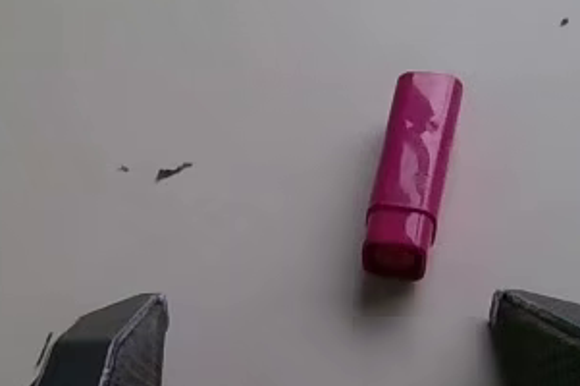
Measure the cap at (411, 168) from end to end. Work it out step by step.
True size: about 3.1 cm
Endpoints: (391, 277), (429, 72)
Size in the image = sqrt((429 - 391)^2 + (277 - 72)^2) = 208 px
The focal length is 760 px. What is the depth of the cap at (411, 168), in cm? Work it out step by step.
Depth = focal length * true size / size in the image = 760 * 3.1 / 208 = 11.3 cm
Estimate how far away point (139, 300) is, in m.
0.103
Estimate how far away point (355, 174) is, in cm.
12.0
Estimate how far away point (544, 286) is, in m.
0.106
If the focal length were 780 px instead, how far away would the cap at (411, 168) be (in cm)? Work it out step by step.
Depth = focal length * true size / size in the image = 780 * 3.1 / 208 = 11.6 cm
